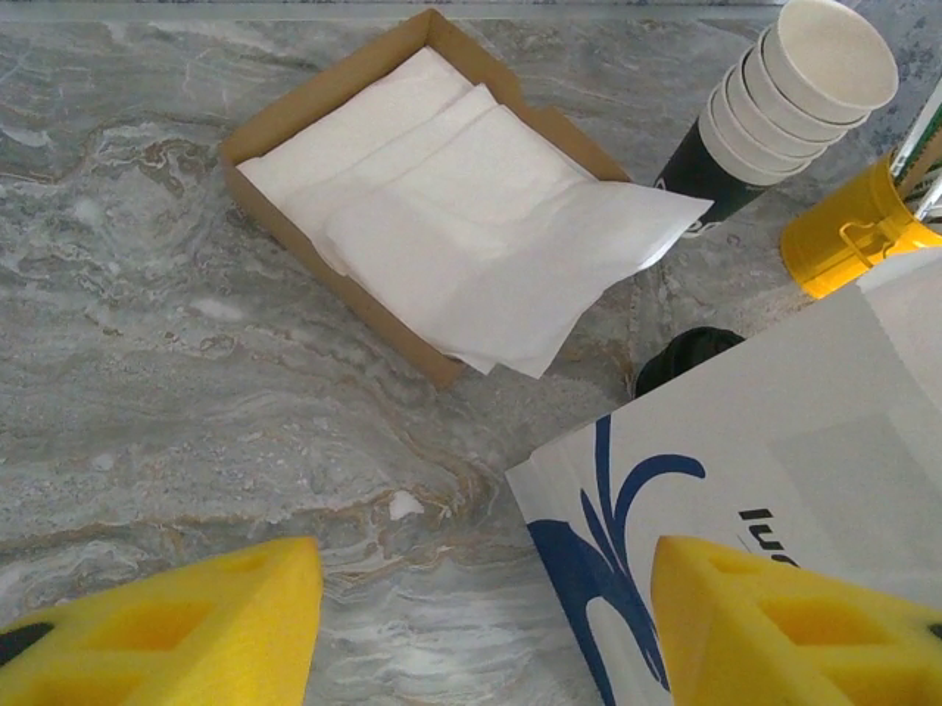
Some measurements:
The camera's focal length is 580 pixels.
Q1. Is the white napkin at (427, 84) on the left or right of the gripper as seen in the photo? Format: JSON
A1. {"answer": "left"}

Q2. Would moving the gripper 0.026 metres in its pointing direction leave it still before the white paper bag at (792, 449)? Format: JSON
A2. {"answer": true}

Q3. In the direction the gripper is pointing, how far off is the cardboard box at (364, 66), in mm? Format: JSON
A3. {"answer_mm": 415}

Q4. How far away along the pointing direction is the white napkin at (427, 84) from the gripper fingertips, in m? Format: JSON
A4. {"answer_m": 0.441}

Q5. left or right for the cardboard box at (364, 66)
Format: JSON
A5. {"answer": "left"}

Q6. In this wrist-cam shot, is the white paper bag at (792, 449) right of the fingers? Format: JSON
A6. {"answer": true}

